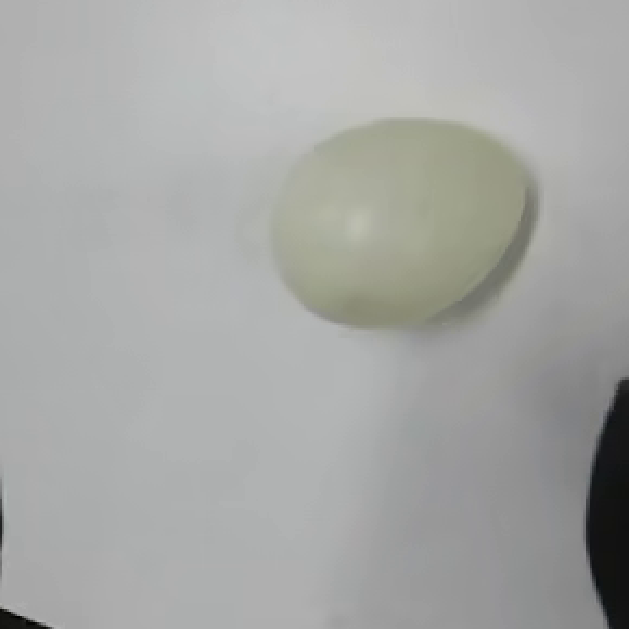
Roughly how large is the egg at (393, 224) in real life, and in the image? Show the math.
Real span ≈ 6.0 cm
Edge pixels: (270, 224), (532, 224)
Span in the image = 532 - 270 = 262 px
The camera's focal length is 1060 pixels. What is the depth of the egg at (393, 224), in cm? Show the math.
Depth = focal length × real span / span in the image = 1060 × 6.0 / 262 = 24.3 cm
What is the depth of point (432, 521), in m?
0.261
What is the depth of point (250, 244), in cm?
26.7
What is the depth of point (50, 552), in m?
0.299
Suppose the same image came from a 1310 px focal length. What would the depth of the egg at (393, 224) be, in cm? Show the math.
Depth = focal length × real span / span in the image = 1310 × 6.0 / 262 = 30.0 cm
